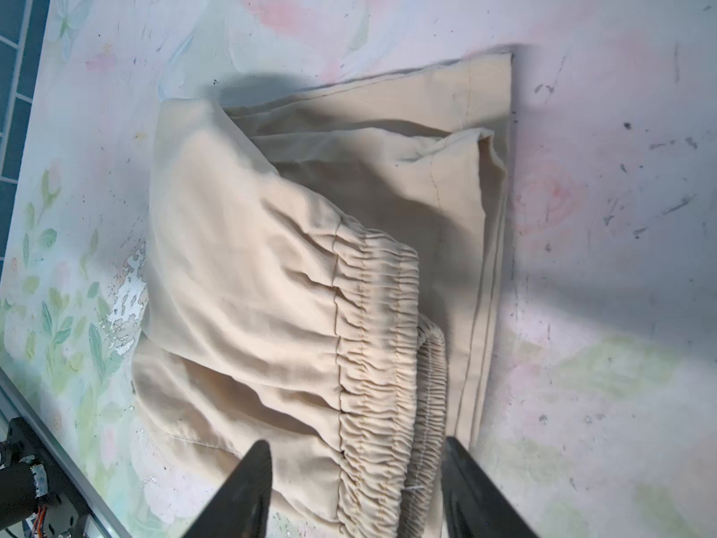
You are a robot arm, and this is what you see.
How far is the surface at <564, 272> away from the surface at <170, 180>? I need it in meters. Around 0.228 metres.
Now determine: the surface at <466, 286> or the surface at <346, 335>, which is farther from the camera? The surface at <466, 286>.
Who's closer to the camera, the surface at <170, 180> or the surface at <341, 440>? The surface at <341, 440>.
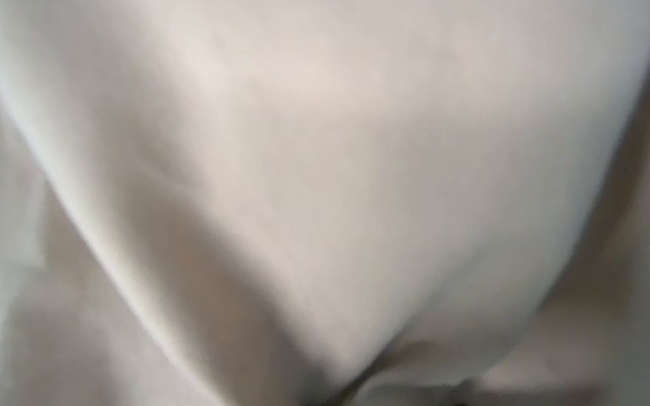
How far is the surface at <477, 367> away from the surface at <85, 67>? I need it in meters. Around 0.090 metres.
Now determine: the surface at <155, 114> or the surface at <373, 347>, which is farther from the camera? The surface at <373, 347>.
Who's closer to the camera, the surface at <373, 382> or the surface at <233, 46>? The surface at <233, 46>.
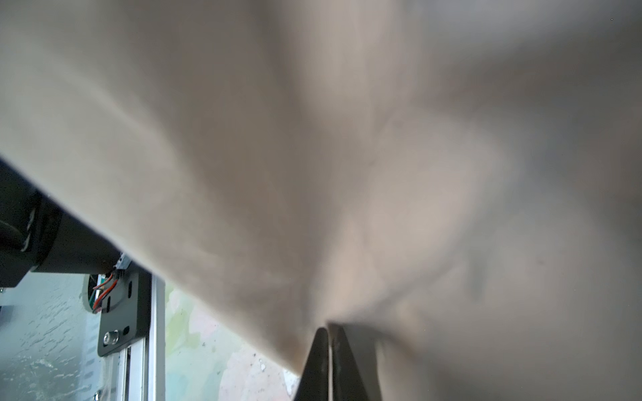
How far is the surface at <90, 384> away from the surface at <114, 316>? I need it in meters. Around 0.074 metres.
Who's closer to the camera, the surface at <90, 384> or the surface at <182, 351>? The surface at <182, 351>.
